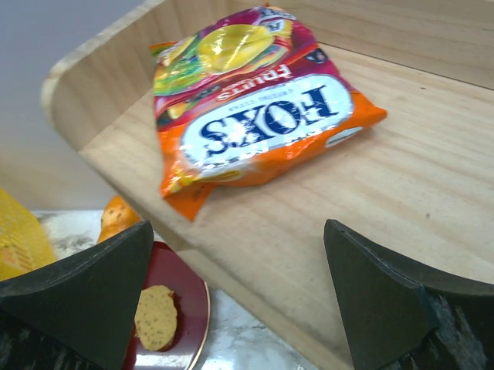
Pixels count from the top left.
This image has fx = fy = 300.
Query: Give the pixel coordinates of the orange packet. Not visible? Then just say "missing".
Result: (255, 116)
